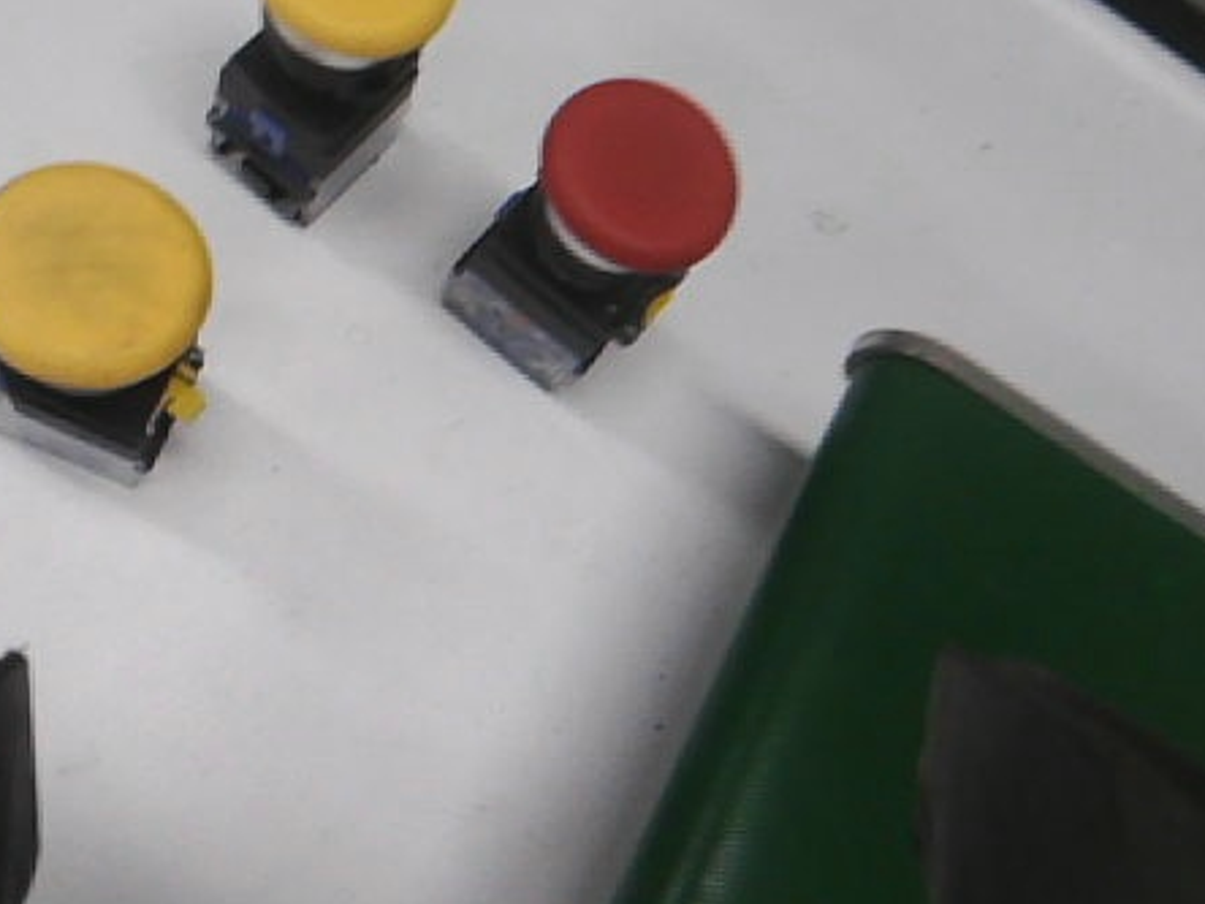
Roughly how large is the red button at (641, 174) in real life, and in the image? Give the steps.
Actual size ≈ 3.8 cm
Opposite edges: (568, 101), (716, 249)
Size in pixels = √((716 − 568)² + (249 − 101)²) = 209 px
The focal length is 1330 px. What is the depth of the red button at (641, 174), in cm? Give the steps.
Depth = focal length × actual size / size in pixels = 1330 × 3.8 / 209 = 24.2 cm
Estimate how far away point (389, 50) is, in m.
0.236
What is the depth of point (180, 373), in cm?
24.7
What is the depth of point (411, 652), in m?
0.277
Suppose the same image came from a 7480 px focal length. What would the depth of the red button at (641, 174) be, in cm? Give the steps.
Depth = focal length × actual size / size in pixels = 7480 × 3.8 / 209 = 136.0 cm
